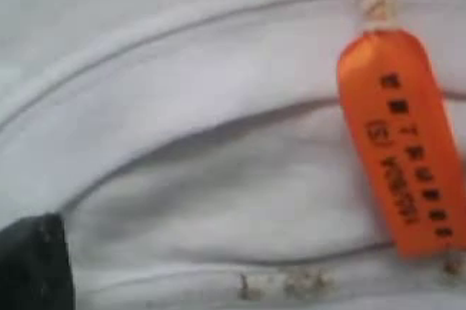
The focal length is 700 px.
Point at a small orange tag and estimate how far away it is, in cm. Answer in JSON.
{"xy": [405, 142], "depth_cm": 10.8}
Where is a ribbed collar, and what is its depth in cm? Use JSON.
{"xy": [240, 300], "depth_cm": 13.5}
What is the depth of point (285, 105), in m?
0.118
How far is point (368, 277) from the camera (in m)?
0.133
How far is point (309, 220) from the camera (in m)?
0.126
